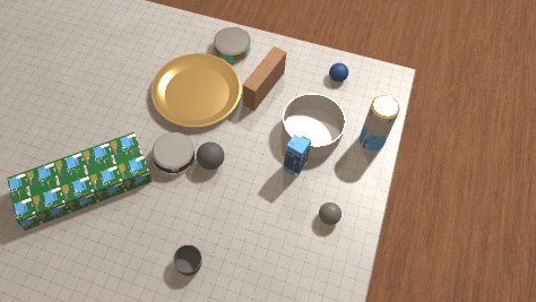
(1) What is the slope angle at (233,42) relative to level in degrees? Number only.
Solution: 0
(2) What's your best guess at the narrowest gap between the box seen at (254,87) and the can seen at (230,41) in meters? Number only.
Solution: 0.064
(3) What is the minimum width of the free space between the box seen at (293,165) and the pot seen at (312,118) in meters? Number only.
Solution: 0.009
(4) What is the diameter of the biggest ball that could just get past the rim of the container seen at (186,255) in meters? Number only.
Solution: 0.049
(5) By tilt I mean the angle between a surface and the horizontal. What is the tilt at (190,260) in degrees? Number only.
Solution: 0
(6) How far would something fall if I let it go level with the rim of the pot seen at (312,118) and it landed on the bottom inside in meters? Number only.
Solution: 0.050
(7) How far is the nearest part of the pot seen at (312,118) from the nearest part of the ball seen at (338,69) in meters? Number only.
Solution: 0.073
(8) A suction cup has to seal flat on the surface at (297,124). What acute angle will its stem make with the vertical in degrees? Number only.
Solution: 0
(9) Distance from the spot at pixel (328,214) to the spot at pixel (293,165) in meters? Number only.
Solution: 0.118
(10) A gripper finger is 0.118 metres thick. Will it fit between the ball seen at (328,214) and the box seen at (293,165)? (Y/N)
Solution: N.
